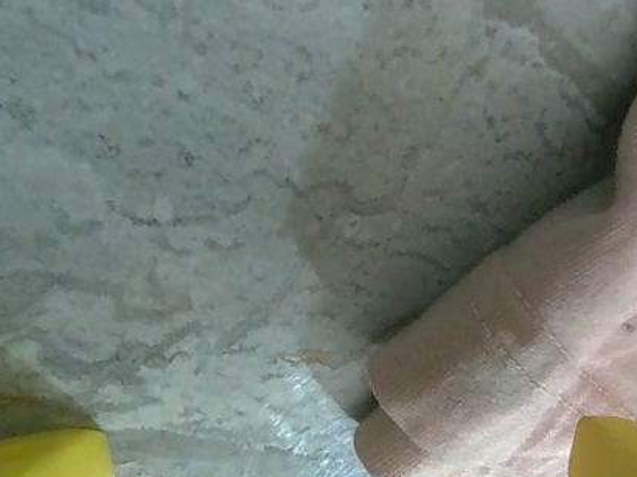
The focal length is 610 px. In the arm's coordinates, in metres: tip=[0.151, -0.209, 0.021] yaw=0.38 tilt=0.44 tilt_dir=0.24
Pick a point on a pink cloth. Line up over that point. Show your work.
Pink cloth: pixel (480, 379)
Going straight down, the gripper lands at: (306, 399)
Gap right in the picture ≈ 0.024 m
Gap up in the picture ≈ 0.007 m
Picture right, in the arm's axes = (cos(yaw), sin(yaw)) = (cos(0.38), sin(0.38)) = (0.929, 0.371)
Picture up, in the arm's axes = (-sin(yaw), cos(yaw)) = (-0.371, 0.929)
Move = gap right · picture right + gap up · picture up = 0.024 · (0.929, 0.371) + 0.007 · (-0.371, 0.929) = (0.020, 0.015) m
New position = tip + move = (0.151, -0.209) + (0.020, 0.015) = (0.171, -0.194) m
Length of the move = √(0.020² + 0.015²) = 0.025 m
Lined up before the move (within 0.02 m)? 0.025 ≥ 0.02, so no
